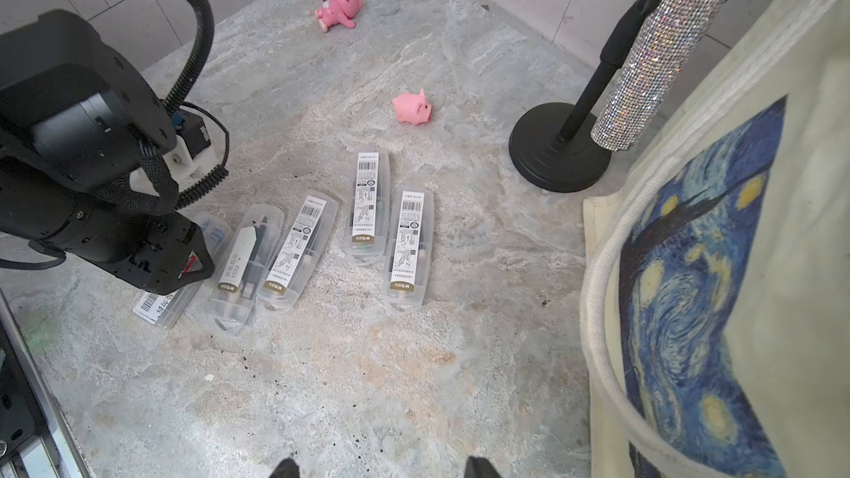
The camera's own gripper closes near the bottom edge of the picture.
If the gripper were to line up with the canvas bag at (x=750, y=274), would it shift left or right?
right
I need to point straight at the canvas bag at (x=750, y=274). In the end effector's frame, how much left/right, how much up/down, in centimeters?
right: 16.2, then up: 2.4
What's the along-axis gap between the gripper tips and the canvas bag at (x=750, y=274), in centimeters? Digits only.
7.3
